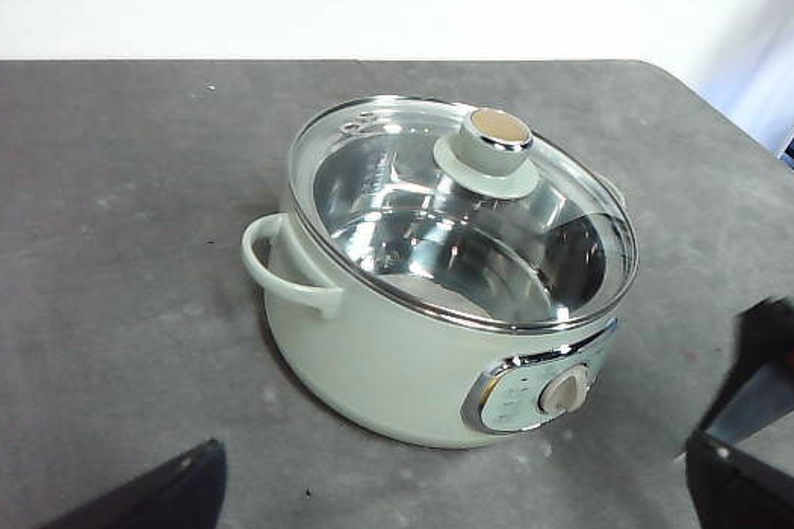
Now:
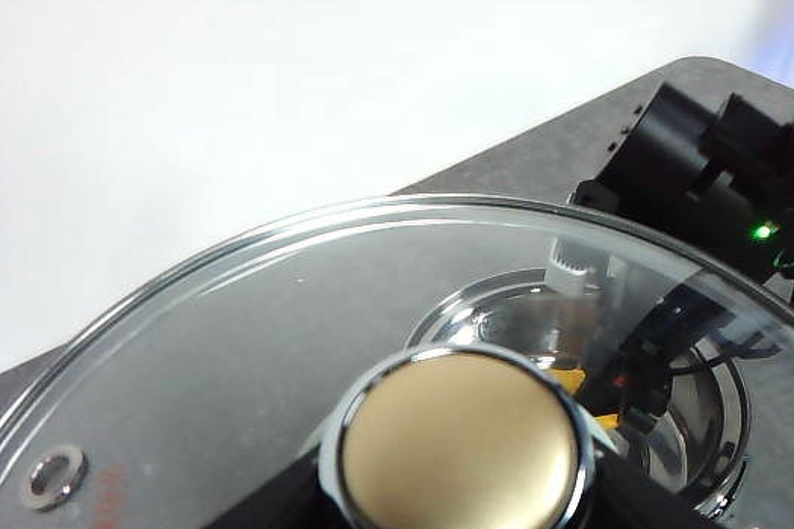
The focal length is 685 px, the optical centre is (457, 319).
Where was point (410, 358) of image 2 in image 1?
moved
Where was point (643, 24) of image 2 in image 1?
[615, 7]
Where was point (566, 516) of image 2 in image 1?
moved
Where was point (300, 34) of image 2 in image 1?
out of view
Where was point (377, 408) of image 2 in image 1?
moved
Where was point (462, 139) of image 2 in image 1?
[418, 36]
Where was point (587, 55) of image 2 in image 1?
[558, 10]
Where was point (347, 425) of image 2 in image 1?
moved
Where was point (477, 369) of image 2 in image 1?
moved
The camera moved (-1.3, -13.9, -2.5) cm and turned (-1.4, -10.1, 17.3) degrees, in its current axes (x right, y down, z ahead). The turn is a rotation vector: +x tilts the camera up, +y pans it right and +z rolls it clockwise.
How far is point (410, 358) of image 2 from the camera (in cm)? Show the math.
Match in image 1: it moved, so can't triangulate
Depth by eye ≈ 11.2 cm
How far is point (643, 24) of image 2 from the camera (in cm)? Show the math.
Match in image 1: (615, 7)
Lens distortion: small
Corrected for the turn = (615, 7) rotated by (1.4, 10.1, -17.3) degrees = (638, -82)
Shift in y = -82 - 24 = -106 px
Pixels from centre = -82 - 319 = -401 px
Depth = (focal length * move down - pixels from centre * move ahead) / shift = (685 * (-13.9) - (-401) * (-2.5)) / (-106) = (-9521.5 - 1002.5) / (-106) = -10524 / (-106) = 99.3 cm
